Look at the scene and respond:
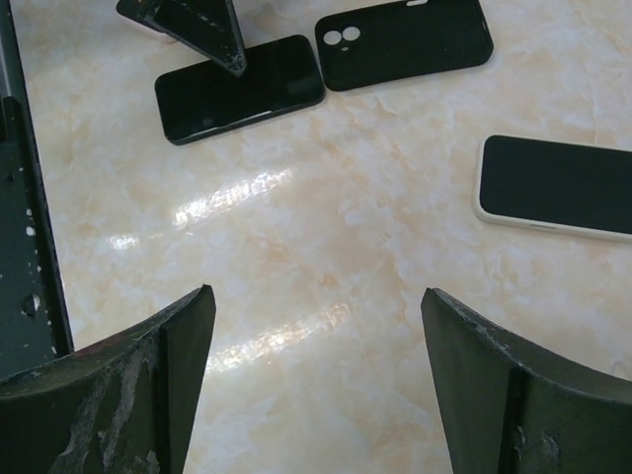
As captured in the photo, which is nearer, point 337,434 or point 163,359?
point 163,359

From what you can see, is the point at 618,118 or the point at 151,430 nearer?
the point at 151,430

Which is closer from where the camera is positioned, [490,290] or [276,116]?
[490,290]

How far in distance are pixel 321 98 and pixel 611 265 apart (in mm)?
270

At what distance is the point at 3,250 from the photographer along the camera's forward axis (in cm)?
37.1

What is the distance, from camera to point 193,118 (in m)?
0.381

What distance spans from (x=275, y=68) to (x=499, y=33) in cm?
20.6

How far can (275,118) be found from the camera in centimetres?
38.1

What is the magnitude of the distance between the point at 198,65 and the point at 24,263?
0.229 metres

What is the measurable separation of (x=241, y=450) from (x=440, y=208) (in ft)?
0.779

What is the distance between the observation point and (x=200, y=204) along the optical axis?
0.366m

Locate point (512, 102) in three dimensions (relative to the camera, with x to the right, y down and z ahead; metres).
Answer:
(0.169, -0.116, 0.360)

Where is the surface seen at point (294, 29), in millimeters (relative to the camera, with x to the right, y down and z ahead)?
(-20, -197, 405)

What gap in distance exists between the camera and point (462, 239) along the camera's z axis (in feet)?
1.090

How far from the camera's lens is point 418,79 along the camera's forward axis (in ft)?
1.234

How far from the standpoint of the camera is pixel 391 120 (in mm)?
368

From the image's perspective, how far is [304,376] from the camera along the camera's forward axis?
1.041 feet

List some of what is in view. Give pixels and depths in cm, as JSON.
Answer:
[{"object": "white case", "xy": [578, 188], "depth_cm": 32.1}]
